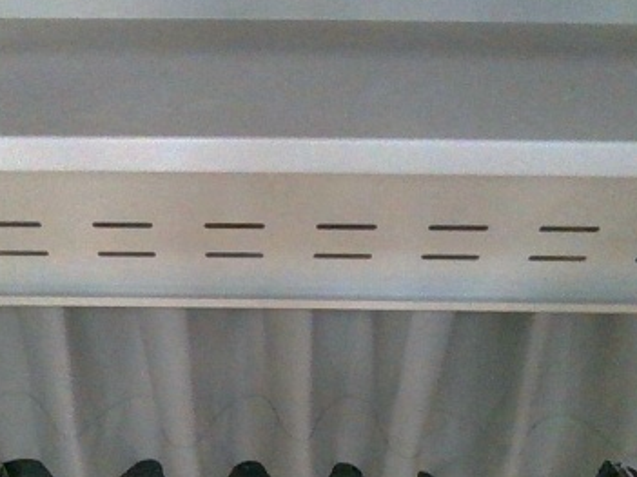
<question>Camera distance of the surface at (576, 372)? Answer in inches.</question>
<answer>29.1 inches.</answer>
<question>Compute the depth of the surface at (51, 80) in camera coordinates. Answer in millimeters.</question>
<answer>Roughly 445 millimeters.</answer>
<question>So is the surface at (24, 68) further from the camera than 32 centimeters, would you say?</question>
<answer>yes</answer>
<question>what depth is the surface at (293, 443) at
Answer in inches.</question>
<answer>It's 27.9 inches away.</answer>
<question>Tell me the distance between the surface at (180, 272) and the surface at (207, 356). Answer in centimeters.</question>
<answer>~14.0 centimeters</answer>
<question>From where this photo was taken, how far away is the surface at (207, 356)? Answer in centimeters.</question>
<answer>69.9 centimeters or so.</answer>
